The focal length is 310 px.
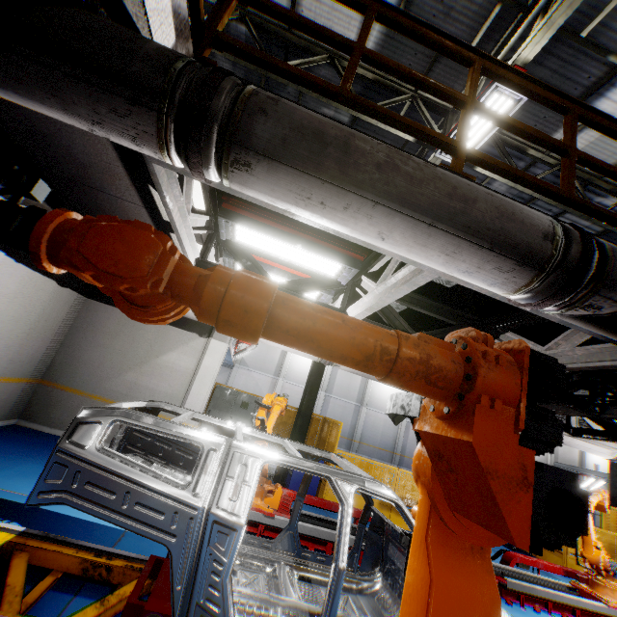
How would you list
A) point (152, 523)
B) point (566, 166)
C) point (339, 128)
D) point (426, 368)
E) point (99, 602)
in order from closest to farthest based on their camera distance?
point (426, 368) → point (339, 128) → point (152, 523) → point (566, 166) → point (99, 602)

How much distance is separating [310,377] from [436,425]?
9850 millimetres

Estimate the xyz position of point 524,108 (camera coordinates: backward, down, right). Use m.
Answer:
(-6.32, -4.10, 4.43)

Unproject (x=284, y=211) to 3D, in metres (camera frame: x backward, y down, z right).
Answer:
(-1.97, -0.62, -0.15)

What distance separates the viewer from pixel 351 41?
239 cm

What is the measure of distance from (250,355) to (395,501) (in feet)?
81.1

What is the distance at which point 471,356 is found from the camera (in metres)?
0.84

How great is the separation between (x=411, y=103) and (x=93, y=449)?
825 centimetres

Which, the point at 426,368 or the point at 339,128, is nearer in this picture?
the point at 426,368

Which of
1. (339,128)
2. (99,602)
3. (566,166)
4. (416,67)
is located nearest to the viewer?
(339,128)

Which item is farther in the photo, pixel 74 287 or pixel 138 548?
pixel 74 287

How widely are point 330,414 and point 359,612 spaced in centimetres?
2421

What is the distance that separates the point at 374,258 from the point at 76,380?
817 cm

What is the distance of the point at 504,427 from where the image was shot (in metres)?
0.79

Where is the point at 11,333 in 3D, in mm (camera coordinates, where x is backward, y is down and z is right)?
(-6184, 493, -5961)

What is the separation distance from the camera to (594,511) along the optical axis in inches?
1101

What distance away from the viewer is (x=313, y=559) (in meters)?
4.01

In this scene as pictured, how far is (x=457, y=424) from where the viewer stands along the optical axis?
32.8 inches

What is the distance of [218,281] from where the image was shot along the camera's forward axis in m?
0.77

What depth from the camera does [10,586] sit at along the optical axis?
2650mm

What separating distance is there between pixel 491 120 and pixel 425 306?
2312mm

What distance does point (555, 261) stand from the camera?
1601 millimetres

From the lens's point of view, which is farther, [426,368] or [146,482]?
[146,482]
